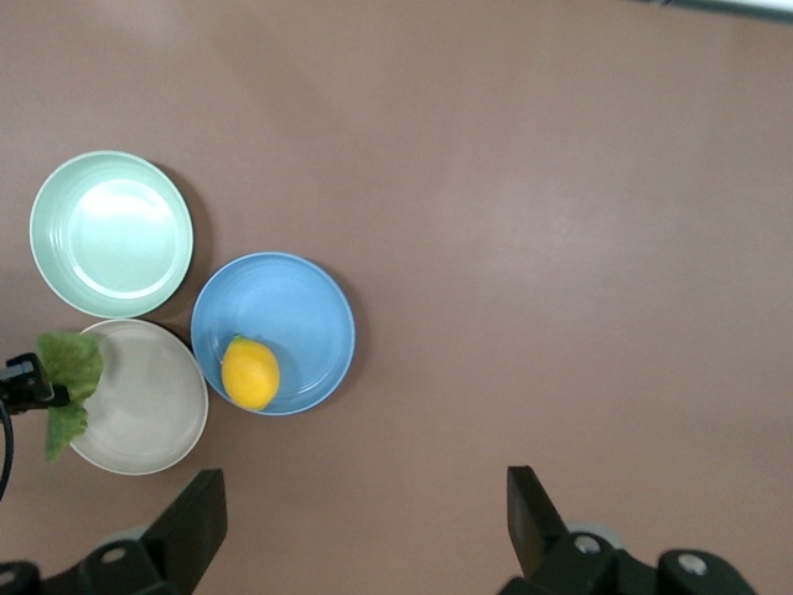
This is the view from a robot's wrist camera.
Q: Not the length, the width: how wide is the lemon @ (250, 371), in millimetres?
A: Approx. 68 millimetres.
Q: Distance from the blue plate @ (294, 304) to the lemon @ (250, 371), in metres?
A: Approx. 0.096 metres.
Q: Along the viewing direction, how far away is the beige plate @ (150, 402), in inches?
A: Approx. 23.9 inches.
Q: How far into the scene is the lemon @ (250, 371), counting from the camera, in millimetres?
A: Approx. 535 millimetres.
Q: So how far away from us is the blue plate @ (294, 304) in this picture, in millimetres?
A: Approx. 583 millimetres.
